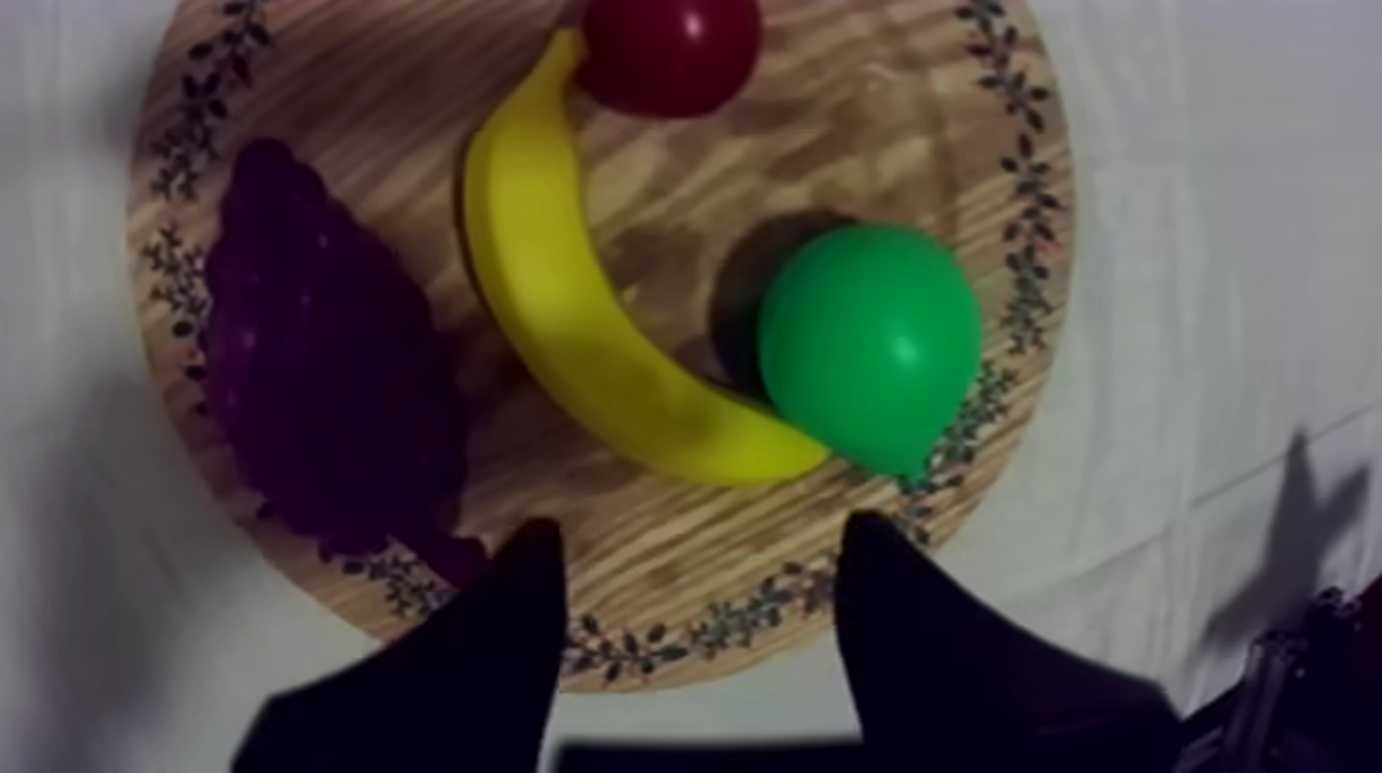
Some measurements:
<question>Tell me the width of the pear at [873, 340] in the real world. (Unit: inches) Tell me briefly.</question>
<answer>The physical width of the pear at [873, 340] comes out to 2.6 inches.</answer>
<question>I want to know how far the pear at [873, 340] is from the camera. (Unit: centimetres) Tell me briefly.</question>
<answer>The pear at [873, 340] appears at a camera distance of 20.9 centimetres.</answer>
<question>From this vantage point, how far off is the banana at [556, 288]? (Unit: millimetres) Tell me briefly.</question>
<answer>Looking through the camera, the banana at [556, 288] is about 209 millimetres away.</answer>
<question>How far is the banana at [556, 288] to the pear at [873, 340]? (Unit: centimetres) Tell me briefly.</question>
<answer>The pear at [873, 340] lies at a distance from the banana at [556, 288] of about 8.6 centimetres.</answer>
